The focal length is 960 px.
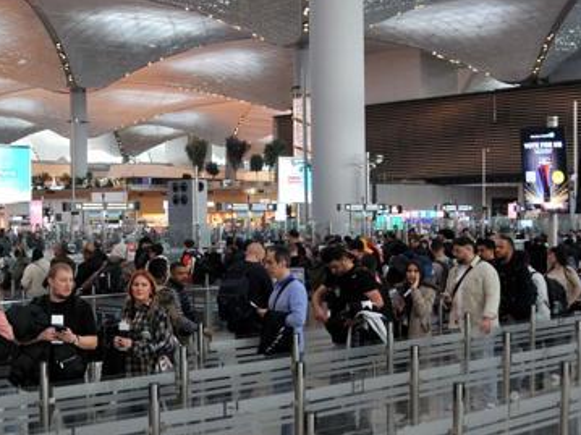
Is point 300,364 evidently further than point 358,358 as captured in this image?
No

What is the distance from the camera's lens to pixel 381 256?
1379cm

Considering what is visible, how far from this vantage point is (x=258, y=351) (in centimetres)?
751

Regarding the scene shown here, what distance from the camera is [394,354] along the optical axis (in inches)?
298

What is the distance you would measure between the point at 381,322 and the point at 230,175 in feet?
211

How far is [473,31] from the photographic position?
151ft

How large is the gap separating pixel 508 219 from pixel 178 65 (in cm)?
2577

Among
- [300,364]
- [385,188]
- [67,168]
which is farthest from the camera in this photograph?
[67,168]

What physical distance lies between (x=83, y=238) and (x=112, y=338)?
1943cm

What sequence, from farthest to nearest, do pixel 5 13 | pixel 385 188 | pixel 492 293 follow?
pixel 385 188 → pixel 5 13 → pixel 492 293

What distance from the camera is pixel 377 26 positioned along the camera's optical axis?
45659 mm

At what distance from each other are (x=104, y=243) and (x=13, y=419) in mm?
19742

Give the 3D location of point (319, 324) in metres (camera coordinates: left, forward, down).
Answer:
(-0.28, 9.63, 1.07)

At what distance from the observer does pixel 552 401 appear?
5667 mm

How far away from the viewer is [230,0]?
37.9m

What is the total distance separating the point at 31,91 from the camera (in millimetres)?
65295

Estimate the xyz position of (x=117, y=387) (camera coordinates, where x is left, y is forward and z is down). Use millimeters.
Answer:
(1050, 5747, 1031)

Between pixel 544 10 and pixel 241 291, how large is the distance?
38.5 meters

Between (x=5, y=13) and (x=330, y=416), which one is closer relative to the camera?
(x=330, y=416)

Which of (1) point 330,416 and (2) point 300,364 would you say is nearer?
(2) point 300,364

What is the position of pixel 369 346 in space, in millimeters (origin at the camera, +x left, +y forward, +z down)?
(-586, 7248, 968)

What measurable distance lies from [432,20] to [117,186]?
21011 millimetres

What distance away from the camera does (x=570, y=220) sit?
118ft
